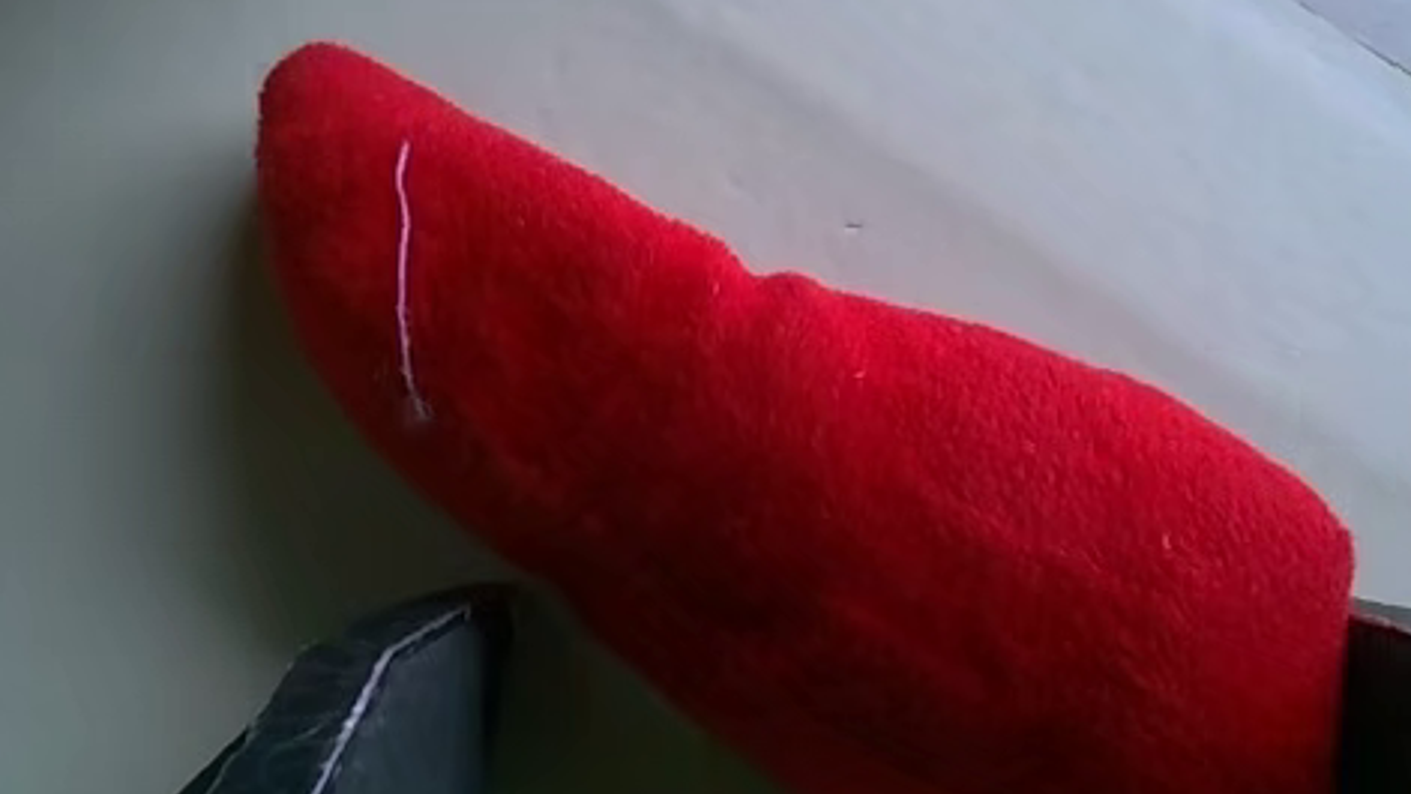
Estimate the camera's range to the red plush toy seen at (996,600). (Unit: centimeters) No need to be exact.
8 centimeters
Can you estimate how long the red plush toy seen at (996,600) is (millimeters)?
83 millimeters
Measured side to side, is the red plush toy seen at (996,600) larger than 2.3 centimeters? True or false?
True
